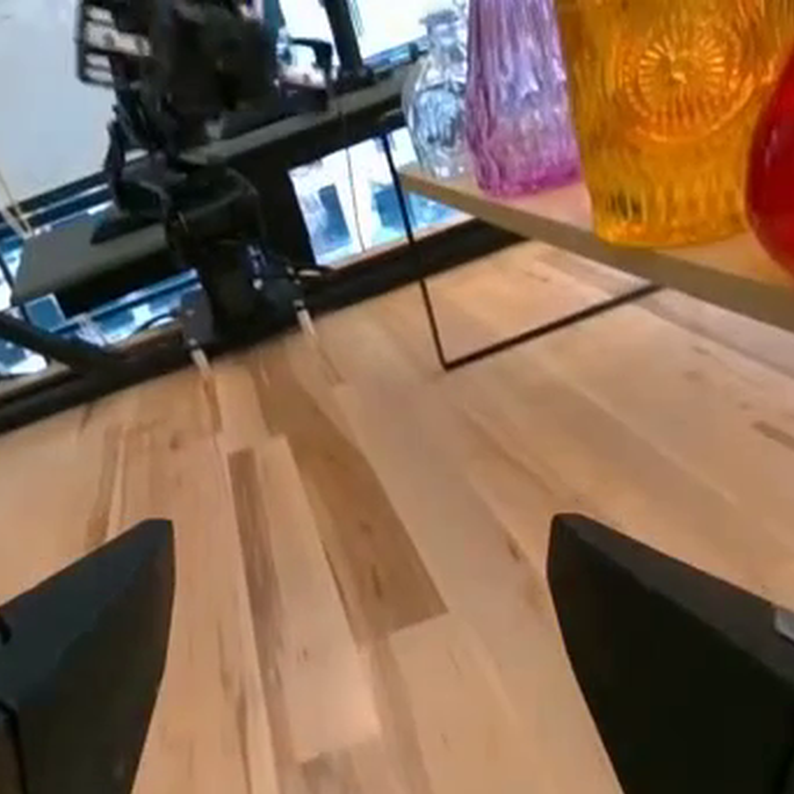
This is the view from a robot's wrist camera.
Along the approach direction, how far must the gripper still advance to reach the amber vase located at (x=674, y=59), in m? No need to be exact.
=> The amber vase located at (x=674, y=59) is 0.13 m ahead.
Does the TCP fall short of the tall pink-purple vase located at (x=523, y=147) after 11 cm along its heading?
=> yes
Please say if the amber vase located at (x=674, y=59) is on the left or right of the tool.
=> It's right for the amber vase located at (x=674, y=59).
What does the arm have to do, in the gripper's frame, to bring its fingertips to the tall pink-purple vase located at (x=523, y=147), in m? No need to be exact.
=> The TCP reaches the tall pink-purple vase located at (x=523, y=147) after a tool-frame translation of 0.09 m right, 0.05 m up and 0.25 m forward.
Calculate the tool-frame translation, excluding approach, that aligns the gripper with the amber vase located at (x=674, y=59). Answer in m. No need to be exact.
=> To line the gripper up with the amber vase located at (x=674, y=59) in its own frame, it should move 0.09 m right and 0.08 m up.
